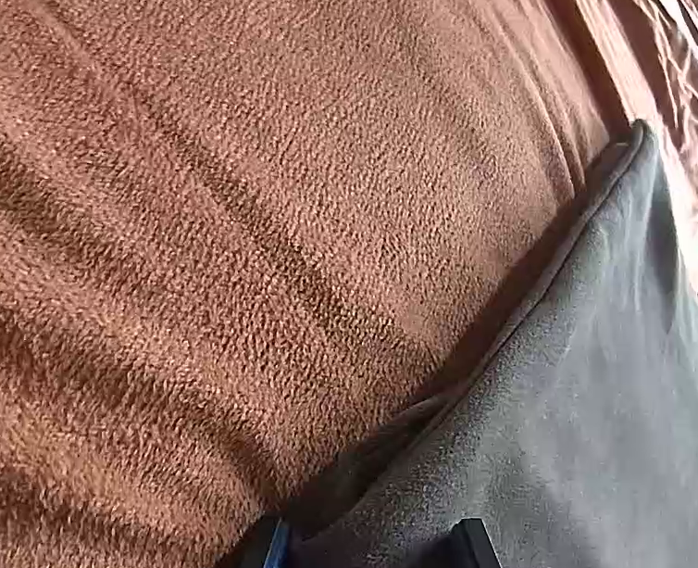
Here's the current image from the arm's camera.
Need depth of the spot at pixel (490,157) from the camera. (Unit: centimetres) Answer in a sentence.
The depth is 20.2 cm.
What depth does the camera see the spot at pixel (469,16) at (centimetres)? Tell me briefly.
Estimated at 22.5 cm.
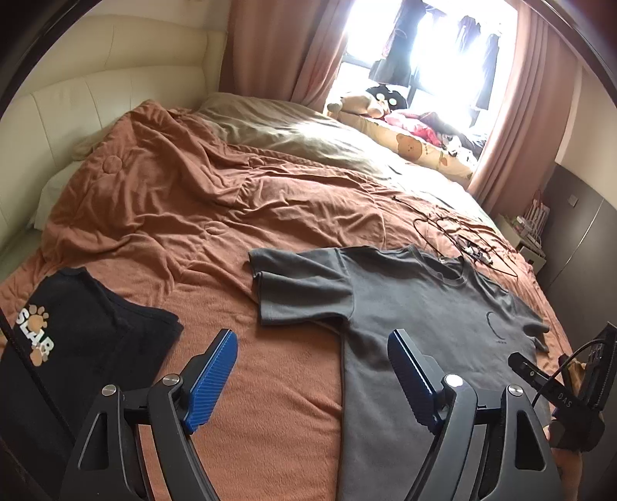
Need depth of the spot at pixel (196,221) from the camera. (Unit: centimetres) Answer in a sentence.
The depth is 48.6 cm.
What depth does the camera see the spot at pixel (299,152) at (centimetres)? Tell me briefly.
Estimated at 81.0 cm.
